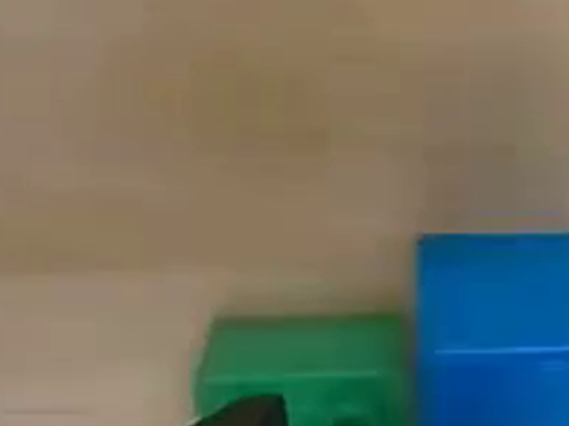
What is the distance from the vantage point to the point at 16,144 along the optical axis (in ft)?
0.528

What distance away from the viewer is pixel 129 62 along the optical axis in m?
0.153

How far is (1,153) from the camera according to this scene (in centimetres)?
16.2

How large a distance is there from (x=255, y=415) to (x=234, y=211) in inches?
2.54

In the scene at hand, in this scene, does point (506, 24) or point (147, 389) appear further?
point (147, 389)

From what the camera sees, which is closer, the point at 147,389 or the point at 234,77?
the point at 234,77

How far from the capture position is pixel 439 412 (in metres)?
0.112

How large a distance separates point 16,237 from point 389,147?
64 millimetres

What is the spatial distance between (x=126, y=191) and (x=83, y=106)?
0.015 m

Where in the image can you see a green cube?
[302, 424]

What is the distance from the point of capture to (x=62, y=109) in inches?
6.21

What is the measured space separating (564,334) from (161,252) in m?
0.075

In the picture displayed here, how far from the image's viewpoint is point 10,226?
167 mm

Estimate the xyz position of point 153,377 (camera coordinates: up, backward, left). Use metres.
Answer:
(-0.030, -0.175, 0.023)

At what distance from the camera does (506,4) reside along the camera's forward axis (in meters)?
0.141

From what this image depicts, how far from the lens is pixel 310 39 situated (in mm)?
148

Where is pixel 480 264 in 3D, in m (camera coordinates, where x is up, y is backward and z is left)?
(-0.008, -0.141, -0.030)
